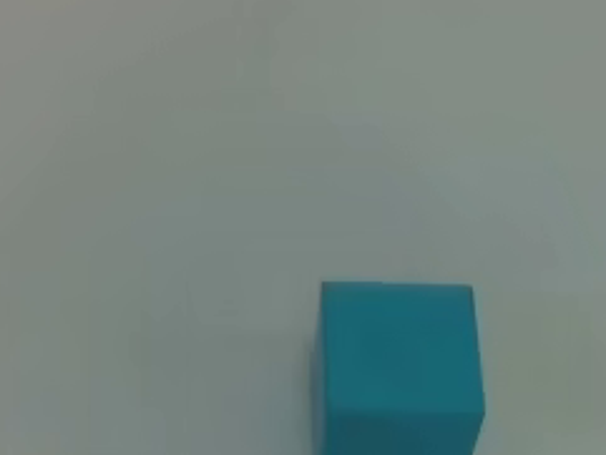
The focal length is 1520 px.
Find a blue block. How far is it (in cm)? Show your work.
Location: (396, 373)
Edge pixels: (313, 387), (481, 387)
Apparent size = 481 − 313 = 168 px
Real size ≈ 4.2 cm
Distance from the camera = focal length × real size / apparent size = 1520 × 4.2 / 168 = 38.0 cm
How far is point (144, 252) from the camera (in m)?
0.434
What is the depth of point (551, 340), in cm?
43.2
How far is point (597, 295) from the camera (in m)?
0.442
